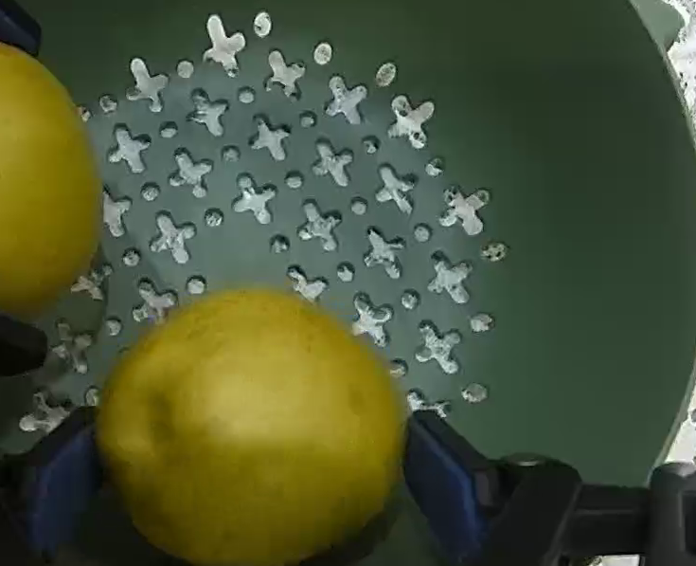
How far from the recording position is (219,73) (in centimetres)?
21.6

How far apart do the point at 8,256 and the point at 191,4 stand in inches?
4.63

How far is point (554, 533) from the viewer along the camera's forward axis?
80mm

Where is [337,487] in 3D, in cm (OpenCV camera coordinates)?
(-0.1, 3.4, 11.6)

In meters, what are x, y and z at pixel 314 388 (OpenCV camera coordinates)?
(-0.005, 0.017, 0.115)

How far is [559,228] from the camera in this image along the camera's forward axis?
183 mm

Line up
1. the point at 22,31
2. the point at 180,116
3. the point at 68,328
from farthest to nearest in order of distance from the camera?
the point at 180,116 > the point at 68,328 > the point at 22,31

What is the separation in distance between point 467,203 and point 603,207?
2.21 inches

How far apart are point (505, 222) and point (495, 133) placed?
2.6cm

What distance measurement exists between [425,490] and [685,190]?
8.5 centimetres

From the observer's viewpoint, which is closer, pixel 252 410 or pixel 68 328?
pixel 252 410

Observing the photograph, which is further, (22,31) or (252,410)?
(22,31)

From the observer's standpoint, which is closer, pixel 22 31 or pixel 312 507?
pixel 312 507

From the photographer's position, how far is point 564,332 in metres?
0.171

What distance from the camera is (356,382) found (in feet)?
0.400

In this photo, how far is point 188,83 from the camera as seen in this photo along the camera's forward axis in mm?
214

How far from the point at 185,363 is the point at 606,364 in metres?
0.093

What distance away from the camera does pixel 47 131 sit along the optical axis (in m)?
0.123

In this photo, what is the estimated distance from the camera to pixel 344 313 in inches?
8.16

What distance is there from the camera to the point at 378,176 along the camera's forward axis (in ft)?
0.719

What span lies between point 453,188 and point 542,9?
0.220ft

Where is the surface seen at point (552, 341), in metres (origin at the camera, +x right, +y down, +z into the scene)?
(0.052, 0.015, 0.175)

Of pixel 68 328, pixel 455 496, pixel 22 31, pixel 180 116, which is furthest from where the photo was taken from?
pixel 180 116
